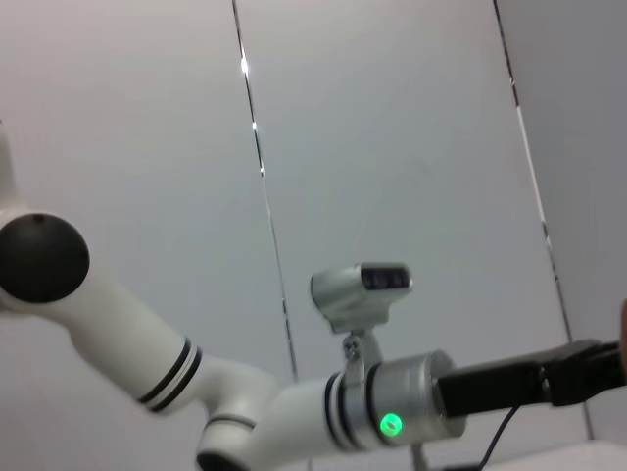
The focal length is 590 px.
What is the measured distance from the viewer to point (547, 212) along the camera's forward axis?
2.800 ft

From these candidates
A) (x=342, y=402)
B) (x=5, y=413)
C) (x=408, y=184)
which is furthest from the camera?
(x=408, y=184)

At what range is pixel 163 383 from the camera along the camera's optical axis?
477 millimetres

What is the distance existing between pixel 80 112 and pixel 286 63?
291mm

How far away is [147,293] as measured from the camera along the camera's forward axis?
79.0 cm

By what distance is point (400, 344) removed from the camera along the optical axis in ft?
2.73

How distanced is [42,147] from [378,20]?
50.6 centimetres

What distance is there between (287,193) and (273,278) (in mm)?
120

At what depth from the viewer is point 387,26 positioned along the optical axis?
2.908ft

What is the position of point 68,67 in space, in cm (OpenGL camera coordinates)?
(-34.2, 23.0, -81.3)

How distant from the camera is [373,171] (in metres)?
0.85

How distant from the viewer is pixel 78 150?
2.623 ft

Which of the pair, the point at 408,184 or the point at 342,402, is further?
the point at 408,184

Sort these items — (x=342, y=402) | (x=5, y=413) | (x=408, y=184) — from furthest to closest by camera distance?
(x=408, y=184)
(x=5, y=413)
(x=342, y=402)

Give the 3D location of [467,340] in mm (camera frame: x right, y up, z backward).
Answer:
(209, -146, -844)

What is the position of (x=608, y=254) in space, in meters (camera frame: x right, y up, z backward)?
(0.359, -0.022, -0.744)

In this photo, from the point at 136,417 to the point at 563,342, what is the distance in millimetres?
595

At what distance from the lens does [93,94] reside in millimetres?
813

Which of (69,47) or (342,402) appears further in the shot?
(69,47)

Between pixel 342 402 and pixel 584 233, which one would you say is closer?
pixel 342 402

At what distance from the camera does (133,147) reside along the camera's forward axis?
812mm

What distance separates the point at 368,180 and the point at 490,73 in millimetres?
252

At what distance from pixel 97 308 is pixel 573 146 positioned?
0.62 metres
